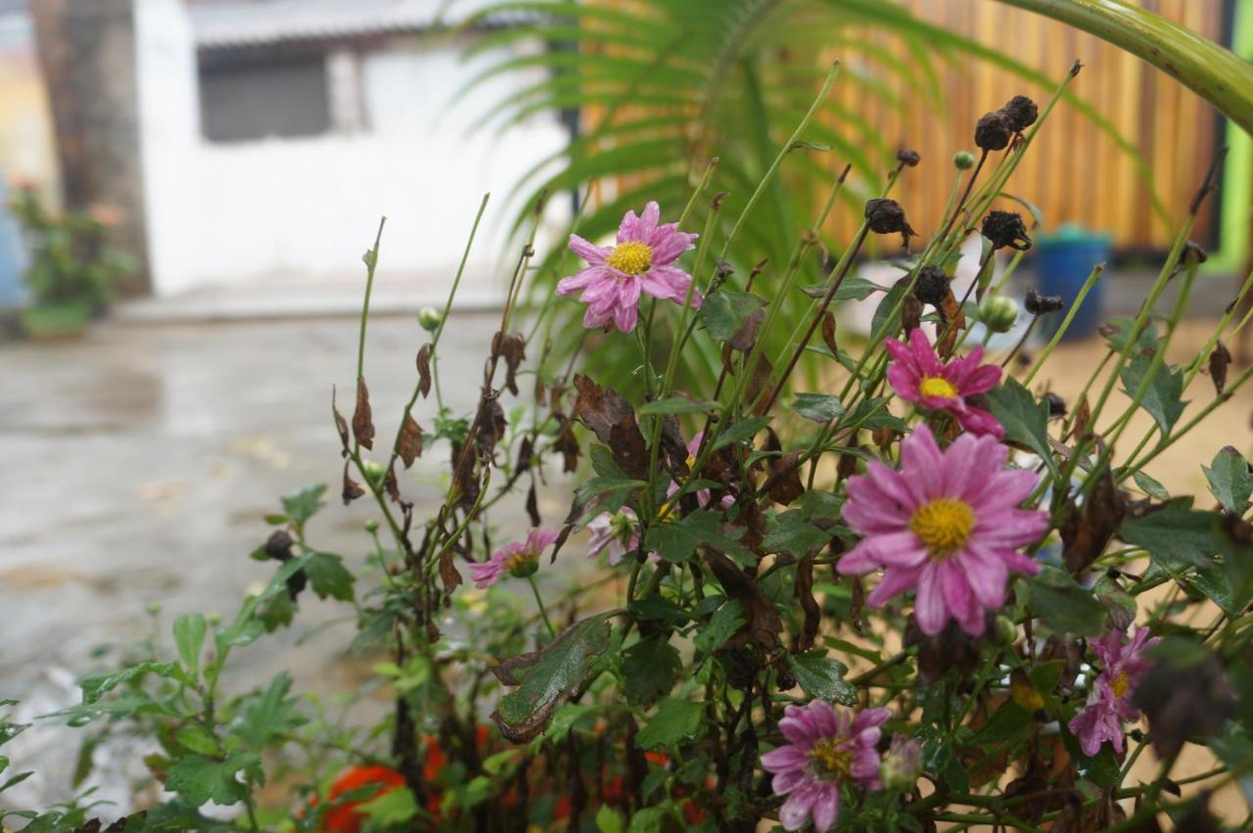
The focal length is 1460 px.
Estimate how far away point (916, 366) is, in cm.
49.4
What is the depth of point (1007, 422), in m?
0.48
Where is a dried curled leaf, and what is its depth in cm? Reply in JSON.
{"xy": [613, 425], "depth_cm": 51.9}
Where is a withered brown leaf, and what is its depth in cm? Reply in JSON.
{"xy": [1091, 524], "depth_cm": 43.3}
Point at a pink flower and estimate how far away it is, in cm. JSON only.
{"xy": [943, 528], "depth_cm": 43.7}
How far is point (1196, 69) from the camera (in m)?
0.46
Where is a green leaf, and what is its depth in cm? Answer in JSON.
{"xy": [551, 672], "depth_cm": 51.7}
